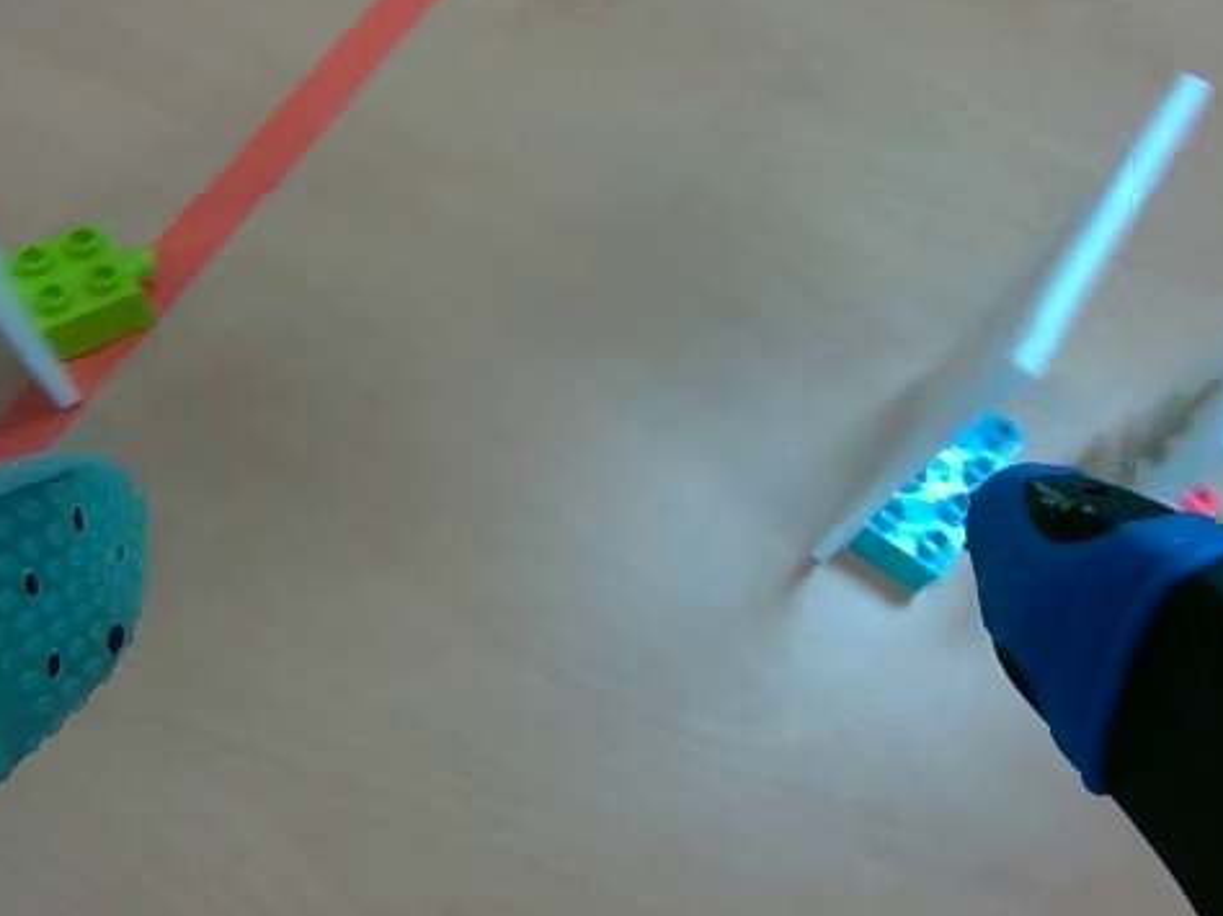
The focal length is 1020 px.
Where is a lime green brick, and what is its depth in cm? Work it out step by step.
Position in the image: (78, 282)
Edges: (67, 232), (112, 342)
Apparent size = sqrt((112 - 67)^2 + (342 - 232)^2) = 119 px
Actual size: about 3.7 cm
Distance from the camera = focal length * actual size / apparent size = 1020 * 3.7 / 119 = 31.7 cm
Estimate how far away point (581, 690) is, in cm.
31.2
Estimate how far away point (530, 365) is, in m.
0.349
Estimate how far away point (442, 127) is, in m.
0.380
